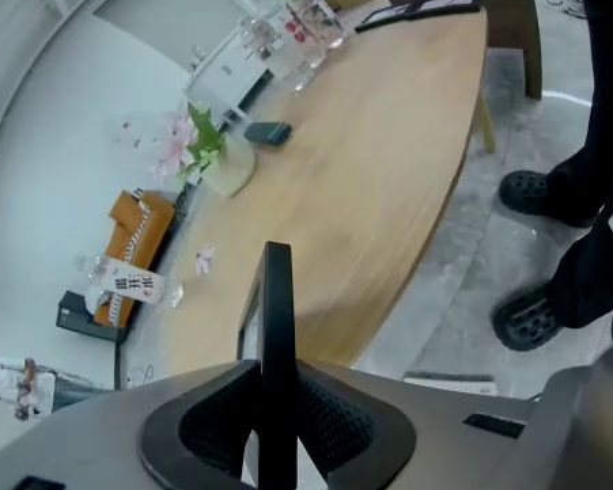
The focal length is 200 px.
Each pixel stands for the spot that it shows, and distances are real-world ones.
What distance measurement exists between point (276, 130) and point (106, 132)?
2.787m

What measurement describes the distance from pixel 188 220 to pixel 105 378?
248.7 cm

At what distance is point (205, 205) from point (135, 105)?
2.646 m

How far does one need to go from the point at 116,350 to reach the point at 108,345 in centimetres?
15.8

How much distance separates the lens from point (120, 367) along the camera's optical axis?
74.35 inches

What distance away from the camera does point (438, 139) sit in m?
0.174

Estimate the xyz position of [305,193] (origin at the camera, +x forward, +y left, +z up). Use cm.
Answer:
(25.4, 0.1, 6.4)

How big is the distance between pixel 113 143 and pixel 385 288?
9.931ft

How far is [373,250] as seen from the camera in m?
0.172

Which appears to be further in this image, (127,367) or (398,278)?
(127,367)

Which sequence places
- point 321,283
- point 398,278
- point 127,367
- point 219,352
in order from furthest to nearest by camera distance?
point 127,367
point 219,352
point 321,283
point 398,278

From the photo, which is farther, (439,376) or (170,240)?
(170,240)

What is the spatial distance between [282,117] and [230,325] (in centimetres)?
41.8

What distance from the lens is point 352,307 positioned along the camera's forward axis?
0.529 feet

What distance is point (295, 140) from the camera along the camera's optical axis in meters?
0.327

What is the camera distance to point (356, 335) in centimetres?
14.8

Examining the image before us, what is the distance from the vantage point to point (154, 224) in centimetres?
183.2

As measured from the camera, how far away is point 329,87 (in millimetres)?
341

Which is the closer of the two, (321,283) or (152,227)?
(321,283)

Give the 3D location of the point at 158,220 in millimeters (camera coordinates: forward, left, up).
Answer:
(1854, 1579, 293)

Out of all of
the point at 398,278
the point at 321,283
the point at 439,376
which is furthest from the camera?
the point at 439,376

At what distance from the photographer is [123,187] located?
189.6 cm

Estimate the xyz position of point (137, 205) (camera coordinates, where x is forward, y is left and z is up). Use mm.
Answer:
(1965, 2013, 525)
